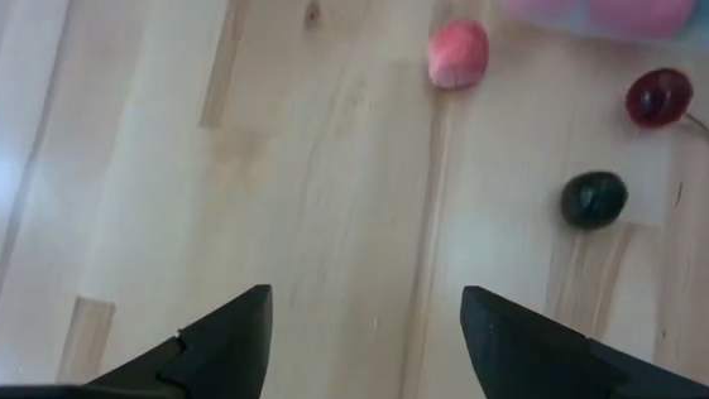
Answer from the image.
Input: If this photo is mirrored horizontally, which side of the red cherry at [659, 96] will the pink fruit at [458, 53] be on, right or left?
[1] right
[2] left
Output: 1
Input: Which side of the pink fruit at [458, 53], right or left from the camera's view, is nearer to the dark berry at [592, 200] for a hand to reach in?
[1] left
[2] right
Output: 2
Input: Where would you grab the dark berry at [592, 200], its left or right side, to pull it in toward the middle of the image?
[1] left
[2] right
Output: 1
